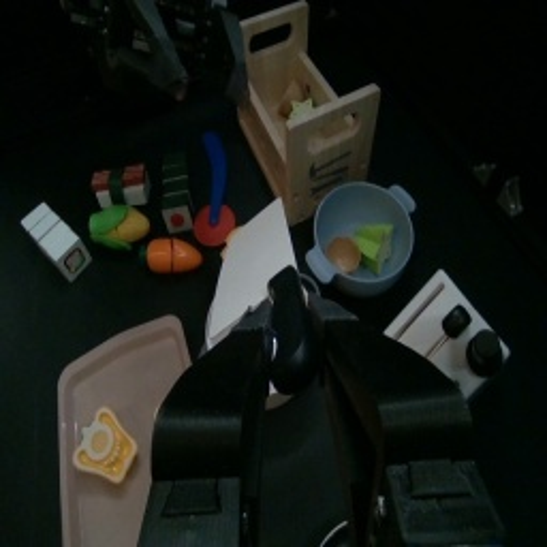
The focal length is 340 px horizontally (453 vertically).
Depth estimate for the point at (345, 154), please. 40.4 cm.
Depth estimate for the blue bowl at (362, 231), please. 38.4 cm.
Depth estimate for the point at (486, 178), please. 44.8 cm.
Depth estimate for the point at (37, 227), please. 42.4 cm.
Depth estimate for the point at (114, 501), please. 31.6 cm.
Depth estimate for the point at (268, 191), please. 47.8 cm.
